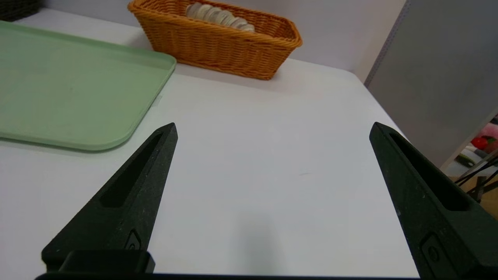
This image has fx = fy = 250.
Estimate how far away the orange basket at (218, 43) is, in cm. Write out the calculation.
Physical size ≈ 25.7 cm
Edges: (137, 19), (292, 52)
Apparent size = √((292 − 137)² + (52 − 19)²) = 158 px
Depth = focal length × physical size ÷ apparent size = 250 × 25.7 ÷ 158 = 40.7 cm
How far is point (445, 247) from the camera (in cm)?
6.9
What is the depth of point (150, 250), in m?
0.192
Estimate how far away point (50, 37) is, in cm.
43.2
